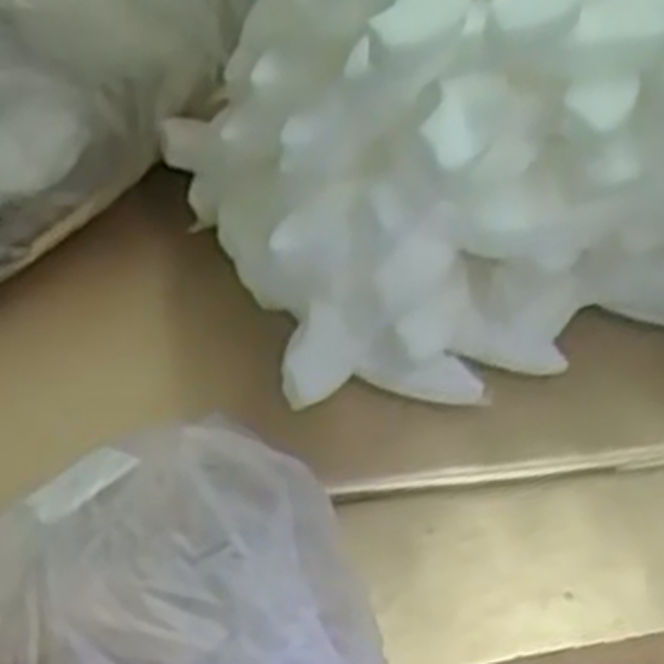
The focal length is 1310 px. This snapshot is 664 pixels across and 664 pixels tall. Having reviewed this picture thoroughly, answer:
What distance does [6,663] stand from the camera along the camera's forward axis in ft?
1.404

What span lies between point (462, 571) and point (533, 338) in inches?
4.77

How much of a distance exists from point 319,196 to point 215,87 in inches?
6.03

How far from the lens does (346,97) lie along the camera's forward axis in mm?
486

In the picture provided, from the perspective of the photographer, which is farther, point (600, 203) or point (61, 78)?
point (61, 78)

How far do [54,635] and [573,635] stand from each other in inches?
7.26

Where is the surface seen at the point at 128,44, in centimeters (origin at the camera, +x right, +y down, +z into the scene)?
(-9.0, -12.7, 60.5)

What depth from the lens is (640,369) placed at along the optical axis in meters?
0.586

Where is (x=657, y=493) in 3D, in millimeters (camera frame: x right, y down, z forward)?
(134, 67, 530)

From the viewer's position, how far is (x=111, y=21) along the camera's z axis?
59.3 cm

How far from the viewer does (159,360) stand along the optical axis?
0.591 metres

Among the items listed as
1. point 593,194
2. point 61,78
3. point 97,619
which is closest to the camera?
point 97,619

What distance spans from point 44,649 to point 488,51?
0.269 metres

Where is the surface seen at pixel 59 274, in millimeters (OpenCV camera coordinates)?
(-127, -26, 622)

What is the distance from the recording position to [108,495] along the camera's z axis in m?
0.458

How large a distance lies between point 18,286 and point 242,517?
208mm

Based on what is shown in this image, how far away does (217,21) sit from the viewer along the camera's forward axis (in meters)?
0.608

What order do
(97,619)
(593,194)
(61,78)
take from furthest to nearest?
(61,78), (593,194), (97,619)

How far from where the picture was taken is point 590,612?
18.77 inches

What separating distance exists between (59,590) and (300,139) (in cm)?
19.3

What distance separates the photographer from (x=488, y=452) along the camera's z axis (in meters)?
0.546
